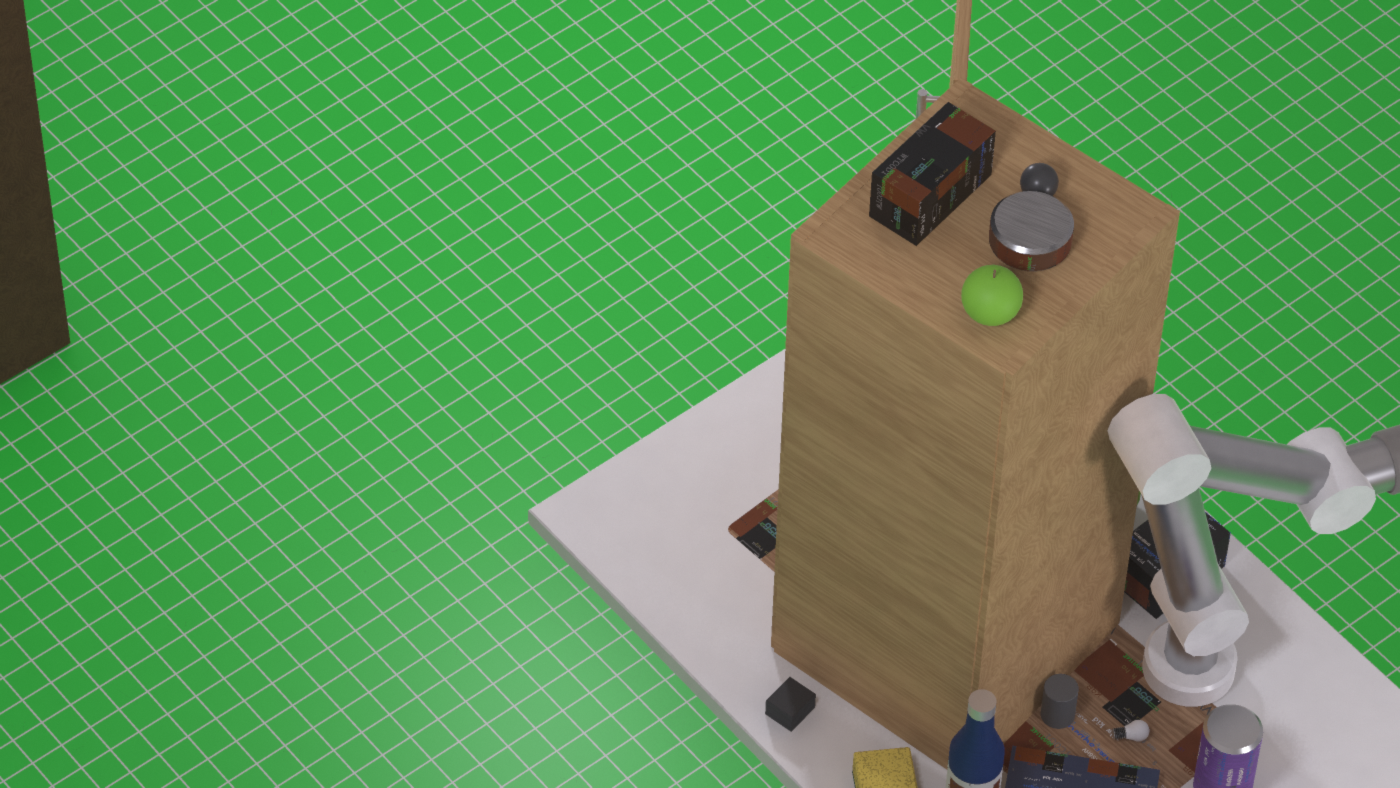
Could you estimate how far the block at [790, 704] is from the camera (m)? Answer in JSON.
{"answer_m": 5.38}
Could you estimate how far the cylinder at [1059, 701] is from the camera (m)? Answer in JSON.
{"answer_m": 5.36}
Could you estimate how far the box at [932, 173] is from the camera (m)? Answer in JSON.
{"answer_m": 4.86}
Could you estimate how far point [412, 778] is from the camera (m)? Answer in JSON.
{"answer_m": 6.15}
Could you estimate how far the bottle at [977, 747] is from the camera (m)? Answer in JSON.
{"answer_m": 5.18}
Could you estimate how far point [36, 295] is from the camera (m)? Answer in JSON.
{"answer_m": 6.46}
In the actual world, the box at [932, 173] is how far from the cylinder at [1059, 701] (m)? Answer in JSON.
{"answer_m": 0.78}
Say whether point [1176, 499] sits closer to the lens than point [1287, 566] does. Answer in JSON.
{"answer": true}
